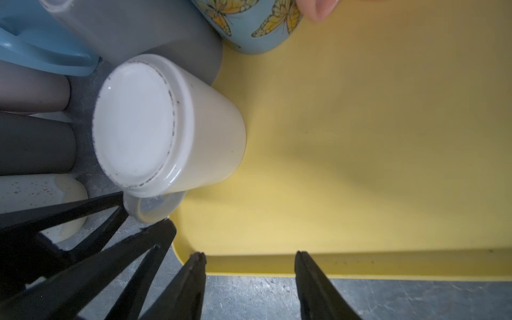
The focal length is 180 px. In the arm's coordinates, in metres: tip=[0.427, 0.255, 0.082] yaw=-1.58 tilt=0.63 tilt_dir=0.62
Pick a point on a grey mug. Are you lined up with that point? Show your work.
Grey mug: at (132, 30)
Where the gripper would land if it went straight down: (278, 223)
Offset right in the picture ≈ -0.071 m
Offset up in the picture ≈ 0.125 m
Picture right, in the arm's axes = (cos(yaw), sin(yaw)) = (cos(-1.58), sin(-1.58)) = (-0.009, -1.000)
Picture up, in the arm's axes = (-sin(yaw), cos(yaw)) = (1.000, -0.009)
Move = offset right * picture right + offset up * picture up = -0.071 * (-0.009, -1.000) + 0.125 * (1.000, -0.009) = (0.126, 0.070) m
Target = tip + move = (0.427, 0.255) + (0.126, 0.070) = (0.553, 0.325) m
Distance to move = sqrt(0.126^2 + 0.070^2) = 0.144 m
Lined up (within 0.02 m)? 0.144 >= 0.02, so no
